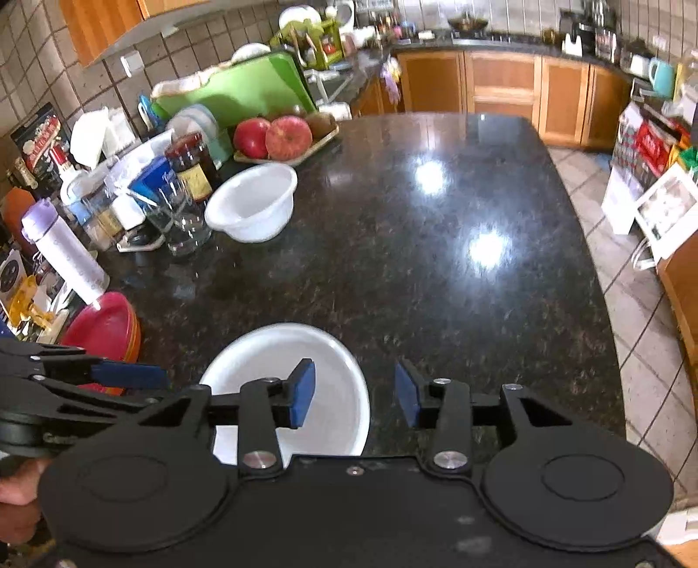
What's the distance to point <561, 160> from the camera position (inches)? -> 83.2 in
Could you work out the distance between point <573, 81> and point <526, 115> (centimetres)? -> 52.4 cm
